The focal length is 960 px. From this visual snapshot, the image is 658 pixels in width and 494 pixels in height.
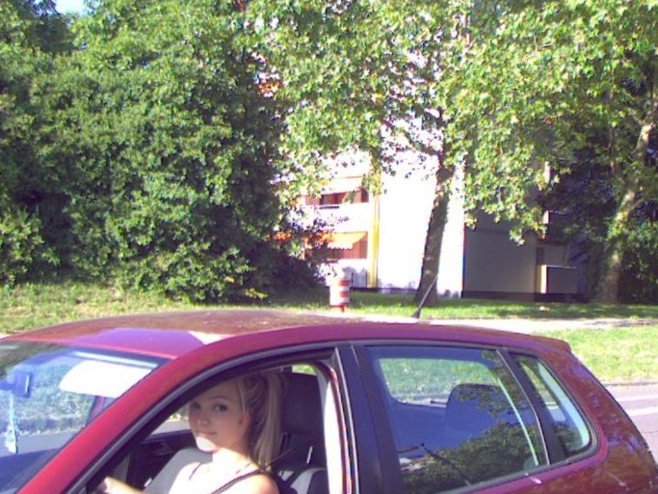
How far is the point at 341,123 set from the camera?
2189 centimetres

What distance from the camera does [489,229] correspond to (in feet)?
155

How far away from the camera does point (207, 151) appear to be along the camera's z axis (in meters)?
22.8

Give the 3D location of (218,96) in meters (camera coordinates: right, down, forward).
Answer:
(-2.74, -3.52, 23.30)

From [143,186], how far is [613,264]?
20.7 metres

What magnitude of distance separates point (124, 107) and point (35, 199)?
403cm

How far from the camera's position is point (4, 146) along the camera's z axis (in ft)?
69.7

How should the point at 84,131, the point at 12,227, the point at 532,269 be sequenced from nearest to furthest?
the point at 12,227 < the point at 84,131 < the point at 532,269

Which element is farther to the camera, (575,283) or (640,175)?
(575,283)

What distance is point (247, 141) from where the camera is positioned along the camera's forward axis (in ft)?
77.8

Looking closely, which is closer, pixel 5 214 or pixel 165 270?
pixel 5 214

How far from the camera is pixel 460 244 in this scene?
45719 mm

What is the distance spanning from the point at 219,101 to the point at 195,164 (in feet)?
5.26

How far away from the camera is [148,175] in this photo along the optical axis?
73.5 feet

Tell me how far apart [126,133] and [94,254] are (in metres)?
2.77

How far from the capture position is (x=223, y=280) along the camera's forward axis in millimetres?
22083

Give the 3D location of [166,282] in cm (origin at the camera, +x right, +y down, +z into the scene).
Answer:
(-372, 77, 2144)

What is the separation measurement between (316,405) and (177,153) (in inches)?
743

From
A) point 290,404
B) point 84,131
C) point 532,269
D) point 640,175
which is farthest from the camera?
point 532,269

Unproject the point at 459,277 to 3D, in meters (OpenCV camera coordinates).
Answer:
(6.02, 1.42, 45.66)

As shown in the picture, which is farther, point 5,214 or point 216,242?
point 216,242

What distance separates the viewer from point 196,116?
885 inches

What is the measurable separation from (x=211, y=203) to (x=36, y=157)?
4.23 m
